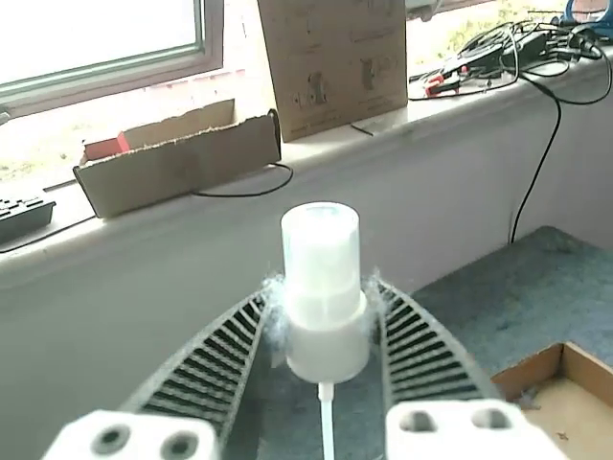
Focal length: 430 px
<question>In this picture, how far from the camera is the point at (414, 82)?</question>
<answer>619 mm</answer>
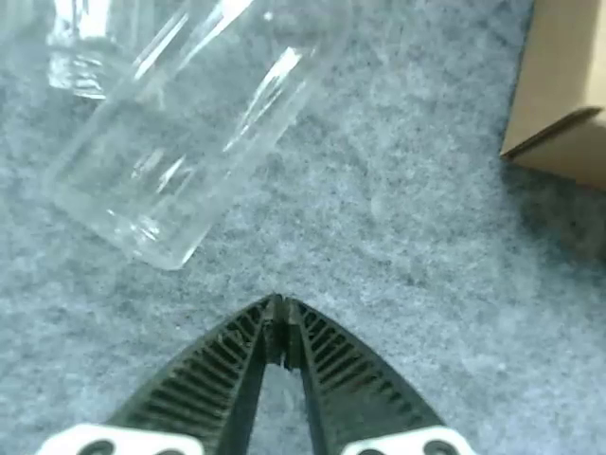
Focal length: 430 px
<question>In this picture, how far from the camera is the point at (261, 276)?</question>
<answer>135 mm</answer>
